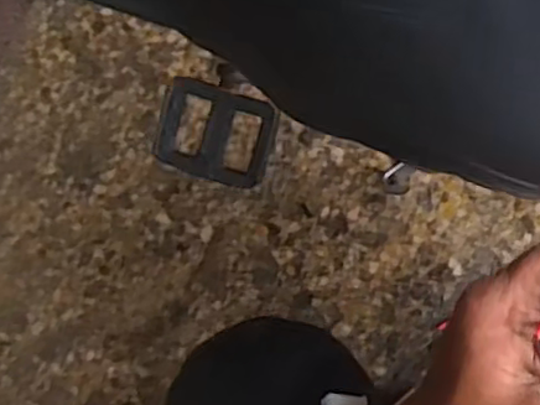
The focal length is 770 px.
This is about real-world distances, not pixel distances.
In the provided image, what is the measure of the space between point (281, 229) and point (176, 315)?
14.5 centimetres

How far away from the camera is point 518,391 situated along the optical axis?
0.941 feet

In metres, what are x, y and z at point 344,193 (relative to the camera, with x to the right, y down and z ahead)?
(0.082, -0.009, 0.827)

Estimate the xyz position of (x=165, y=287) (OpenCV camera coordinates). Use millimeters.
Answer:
(-110, 94, 867)

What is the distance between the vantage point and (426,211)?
31.38 inches

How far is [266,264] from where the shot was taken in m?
0.836

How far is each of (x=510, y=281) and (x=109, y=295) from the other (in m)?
0.646

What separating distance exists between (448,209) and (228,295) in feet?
0.826

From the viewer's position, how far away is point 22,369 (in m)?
0.893

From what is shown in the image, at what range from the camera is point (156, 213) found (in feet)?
2.898

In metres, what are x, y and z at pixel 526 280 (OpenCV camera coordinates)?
(0.102, 0.031, 0.293)

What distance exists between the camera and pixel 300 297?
820 mm

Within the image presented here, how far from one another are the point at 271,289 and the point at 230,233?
3.08 inches

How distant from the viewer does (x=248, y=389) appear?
0.455 meters

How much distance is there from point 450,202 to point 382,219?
7.4 centimetres

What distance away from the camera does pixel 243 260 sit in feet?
2.771

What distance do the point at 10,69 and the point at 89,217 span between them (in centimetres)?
20.9

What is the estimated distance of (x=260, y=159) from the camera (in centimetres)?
53.8
